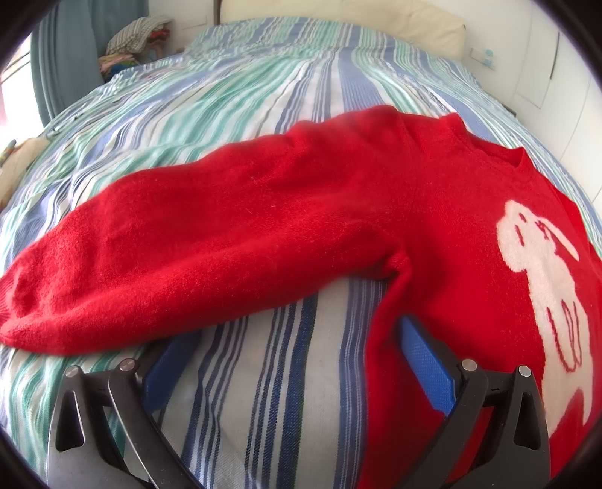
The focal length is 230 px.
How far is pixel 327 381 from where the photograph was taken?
0.073 m

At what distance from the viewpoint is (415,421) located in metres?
0.063

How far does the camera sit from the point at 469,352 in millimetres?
74

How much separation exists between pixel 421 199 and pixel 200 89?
0.324m

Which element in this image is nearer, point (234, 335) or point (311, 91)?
point (234, 335)

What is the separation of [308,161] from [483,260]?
0.120 meters

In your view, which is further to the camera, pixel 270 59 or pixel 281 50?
pixel 281 50

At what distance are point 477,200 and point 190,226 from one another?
0.616 ft

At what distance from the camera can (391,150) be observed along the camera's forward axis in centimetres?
15.4

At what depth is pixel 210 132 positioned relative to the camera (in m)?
0.171

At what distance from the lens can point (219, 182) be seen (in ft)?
0.412

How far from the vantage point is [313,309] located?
90mm

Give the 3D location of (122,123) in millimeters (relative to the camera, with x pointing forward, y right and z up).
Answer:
(211, -234, 168)

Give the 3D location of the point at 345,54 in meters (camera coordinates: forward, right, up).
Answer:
(0.638, 0.186, 0.740)

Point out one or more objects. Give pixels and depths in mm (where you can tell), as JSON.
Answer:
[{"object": "red sweater", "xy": [433, 233], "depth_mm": 113}, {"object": "striped bedspread", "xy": [263, 395], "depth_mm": 69}, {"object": "blue curtain", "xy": [72, 56]}]

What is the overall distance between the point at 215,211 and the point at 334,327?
80 millimetres

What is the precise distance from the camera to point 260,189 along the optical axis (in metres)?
0.125

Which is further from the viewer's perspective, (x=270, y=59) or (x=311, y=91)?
(x=270, y=59)
